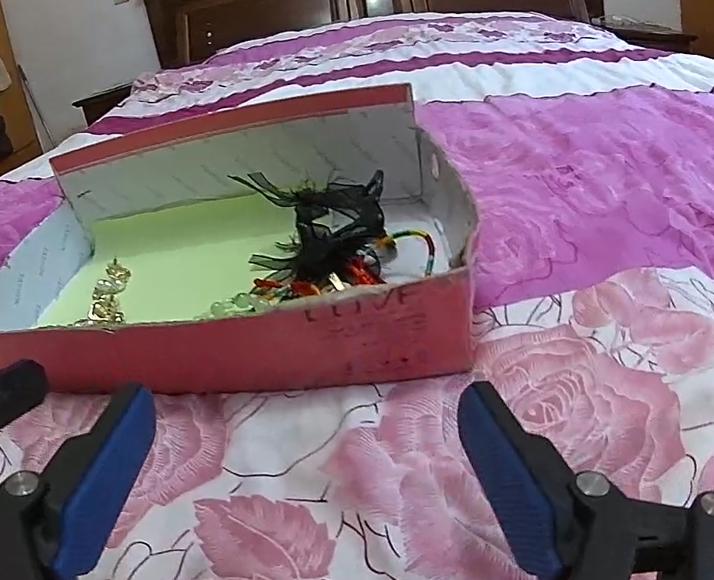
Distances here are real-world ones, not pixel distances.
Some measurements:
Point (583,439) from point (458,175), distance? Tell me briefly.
Looks like 145 mm.

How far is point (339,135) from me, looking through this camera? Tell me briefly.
Maybe 291 mm.

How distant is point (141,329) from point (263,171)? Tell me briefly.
approx 168 mm

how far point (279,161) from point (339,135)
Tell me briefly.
Roughly 45 mm in a straight line.

